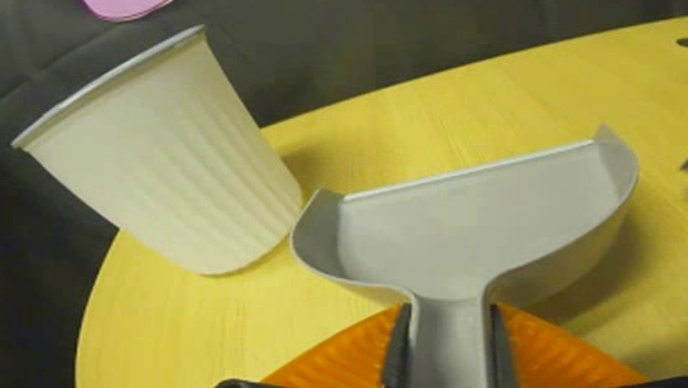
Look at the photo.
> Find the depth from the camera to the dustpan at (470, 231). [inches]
9.3 inches
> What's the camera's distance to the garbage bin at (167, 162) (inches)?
12.3 inches
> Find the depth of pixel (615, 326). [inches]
7.9 inches
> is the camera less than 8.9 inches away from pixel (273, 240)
no
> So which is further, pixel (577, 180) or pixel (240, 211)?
pixel (240, 211)
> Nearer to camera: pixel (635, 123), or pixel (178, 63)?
pixel (178, 63)
